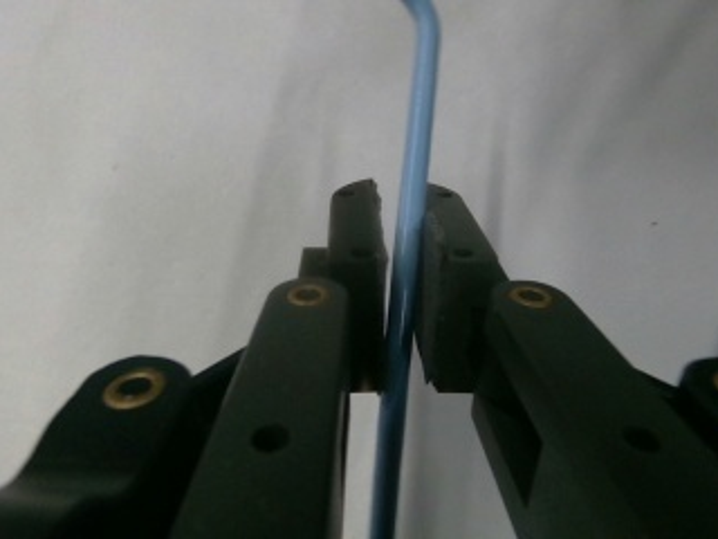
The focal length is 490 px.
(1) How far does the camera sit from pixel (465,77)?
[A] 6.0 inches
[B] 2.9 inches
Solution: [A] 6.0 inches
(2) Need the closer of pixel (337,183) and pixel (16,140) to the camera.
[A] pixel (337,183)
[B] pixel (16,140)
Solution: [A] pixel (337,183)
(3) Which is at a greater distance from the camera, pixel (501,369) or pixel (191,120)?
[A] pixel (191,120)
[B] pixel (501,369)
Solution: [A] pixel (191,120)
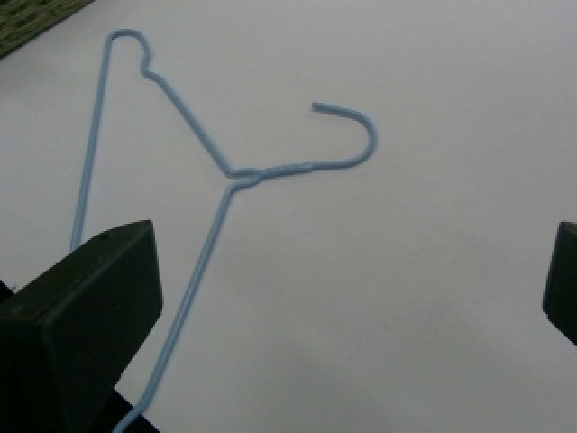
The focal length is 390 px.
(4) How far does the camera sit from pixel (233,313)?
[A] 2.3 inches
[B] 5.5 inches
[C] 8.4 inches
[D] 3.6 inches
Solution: [C] 8.4 inches
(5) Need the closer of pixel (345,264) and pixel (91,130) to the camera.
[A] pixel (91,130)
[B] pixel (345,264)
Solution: [B] pixel (345,264)
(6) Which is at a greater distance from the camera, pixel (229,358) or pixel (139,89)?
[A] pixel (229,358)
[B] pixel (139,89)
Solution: [B] pixel (139,89)
